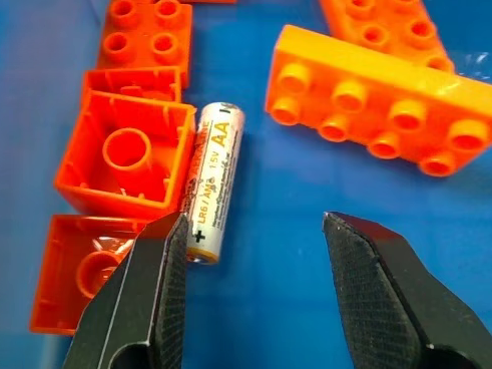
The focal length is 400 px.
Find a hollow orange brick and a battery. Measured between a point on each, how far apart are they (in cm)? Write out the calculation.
Hollow orange brick: at (436, 118), depth ≈ 10.9 cm
Battery: at (211, 177), depth ≈ 11.6 cm
Gap across the image ≈ 6.4 cm
Depth gap = 11.6 - 10.9 = 0.7 cm
Distance = √(gap across the image² + depth gap²) = √(6.4² + 0.7²) = 6.4 cm
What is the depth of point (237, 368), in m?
0.10
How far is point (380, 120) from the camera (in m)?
0.12
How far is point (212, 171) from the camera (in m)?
0.12
